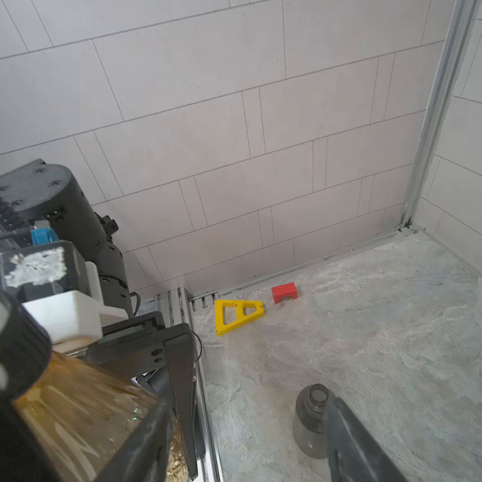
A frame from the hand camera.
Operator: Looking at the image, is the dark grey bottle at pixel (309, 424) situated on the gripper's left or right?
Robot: Right
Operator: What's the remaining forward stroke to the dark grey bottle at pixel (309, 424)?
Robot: 19 centimeters
